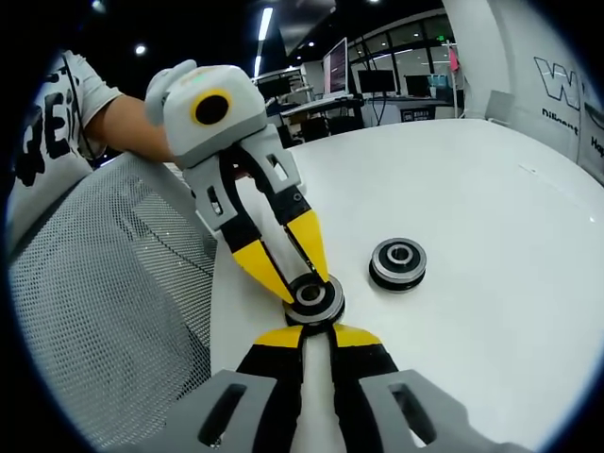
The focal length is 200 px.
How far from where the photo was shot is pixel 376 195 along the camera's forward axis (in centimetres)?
23.7

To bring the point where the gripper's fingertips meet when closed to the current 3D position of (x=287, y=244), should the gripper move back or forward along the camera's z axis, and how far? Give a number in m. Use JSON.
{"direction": "forward", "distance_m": 0.077}

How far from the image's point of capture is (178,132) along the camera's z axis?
0.09 m

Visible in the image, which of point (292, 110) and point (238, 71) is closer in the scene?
point (238, 71)

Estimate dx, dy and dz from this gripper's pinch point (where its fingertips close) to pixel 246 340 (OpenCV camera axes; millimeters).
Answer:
(-50, 17, 1)

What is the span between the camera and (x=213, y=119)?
96 mm

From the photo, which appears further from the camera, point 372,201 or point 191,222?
point 191,222

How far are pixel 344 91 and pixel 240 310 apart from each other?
2.392 ft

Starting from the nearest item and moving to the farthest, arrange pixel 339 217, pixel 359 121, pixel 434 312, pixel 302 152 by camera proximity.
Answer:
pixel 434 312 < pixel 339 217 < pixel 302 152 < pixel 359 121

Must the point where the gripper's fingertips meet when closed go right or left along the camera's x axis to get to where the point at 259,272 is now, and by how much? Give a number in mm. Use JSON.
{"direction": "left", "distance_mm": 36}

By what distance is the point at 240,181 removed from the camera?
415mm

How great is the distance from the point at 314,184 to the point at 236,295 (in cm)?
20.2

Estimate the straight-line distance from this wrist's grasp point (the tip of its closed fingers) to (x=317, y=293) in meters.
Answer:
0.02

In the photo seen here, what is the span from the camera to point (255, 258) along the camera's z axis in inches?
4.78

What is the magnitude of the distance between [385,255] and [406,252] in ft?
0.05

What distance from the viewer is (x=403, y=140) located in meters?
0.41

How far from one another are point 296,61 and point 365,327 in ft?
17.01

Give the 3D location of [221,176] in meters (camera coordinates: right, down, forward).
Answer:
(-0.064, -0.040, 0.131)

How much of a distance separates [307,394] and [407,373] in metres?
0.07

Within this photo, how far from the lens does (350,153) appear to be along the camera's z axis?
38.7cm

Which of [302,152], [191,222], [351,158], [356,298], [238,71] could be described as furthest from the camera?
[302,152]

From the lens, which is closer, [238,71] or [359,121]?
[238,71]

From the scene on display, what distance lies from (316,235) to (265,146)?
7.5 centimetres

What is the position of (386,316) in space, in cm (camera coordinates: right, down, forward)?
(5.1, 5.6, 11.8)

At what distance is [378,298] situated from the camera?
13.0 centimetres

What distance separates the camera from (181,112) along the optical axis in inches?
3.22

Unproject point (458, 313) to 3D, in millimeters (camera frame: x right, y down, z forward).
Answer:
(100, 55, 100)
